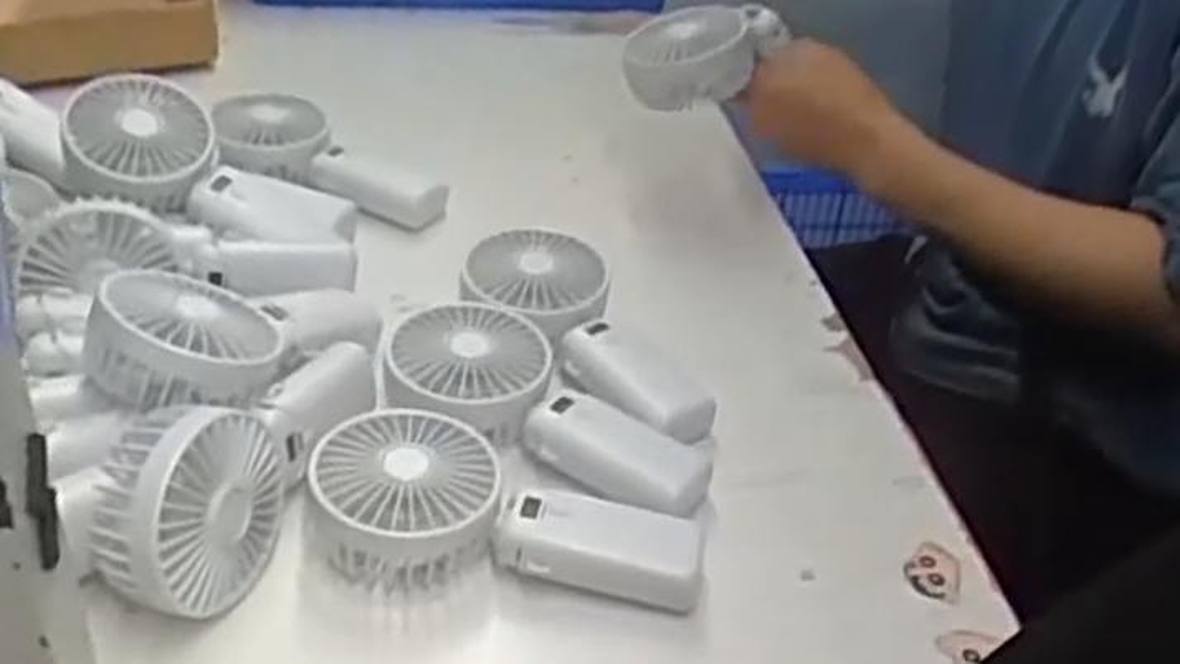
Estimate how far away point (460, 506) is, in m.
0.549
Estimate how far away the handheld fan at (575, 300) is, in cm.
69.4
